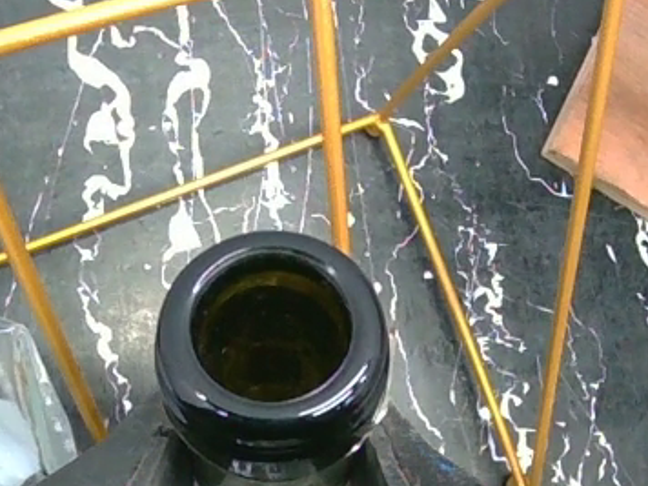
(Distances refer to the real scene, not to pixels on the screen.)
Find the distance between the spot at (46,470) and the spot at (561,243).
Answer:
29.9 cm
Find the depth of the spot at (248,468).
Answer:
10.8 cm
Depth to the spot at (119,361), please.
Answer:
35.3 cm
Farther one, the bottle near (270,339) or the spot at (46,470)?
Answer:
the spot at (46,470)
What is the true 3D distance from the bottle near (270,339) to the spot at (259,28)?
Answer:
29.3 cm
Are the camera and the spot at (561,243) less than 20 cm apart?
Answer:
no
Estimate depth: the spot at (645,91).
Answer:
42.3 cm
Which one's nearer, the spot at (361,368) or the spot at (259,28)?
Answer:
the spot at (361,368)
